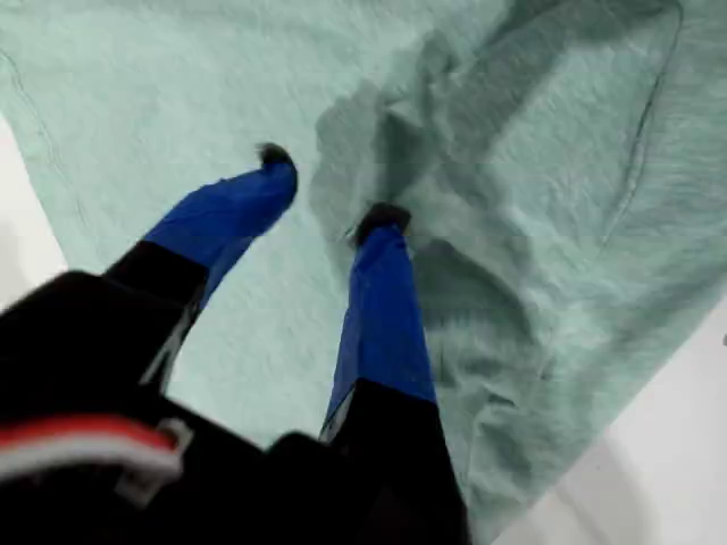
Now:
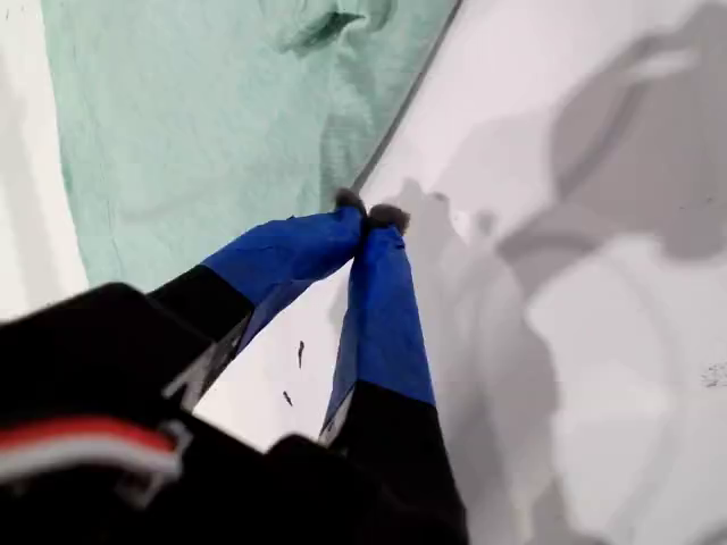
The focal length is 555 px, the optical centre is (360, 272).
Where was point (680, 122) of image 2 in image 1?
out of view
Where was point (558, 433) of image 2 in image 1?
out of view
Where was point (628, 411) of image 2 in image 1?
out of view
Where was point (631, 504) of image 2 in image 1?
out of view
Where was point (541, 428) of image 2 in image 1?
out of view
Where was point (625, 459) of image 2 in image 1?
out of view
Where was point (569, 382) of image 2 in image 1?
out of view
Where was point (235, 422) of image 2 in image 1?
out of view
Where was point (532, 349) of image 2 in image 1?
out of view
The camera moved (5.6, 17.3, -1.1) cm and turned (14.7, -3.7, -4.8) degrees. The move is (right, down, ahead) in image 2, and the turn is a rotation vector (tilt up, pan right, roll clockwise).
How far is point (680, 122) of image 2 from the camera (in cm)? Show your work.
Same point in image 1: out of view, so can't triangulate
Depth by eye: about 17.3 cm
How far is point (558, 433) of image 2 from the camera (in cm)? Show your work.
Same point in image 1: out of view, so can't triangulate
Depth by eye: about 19.3 cm
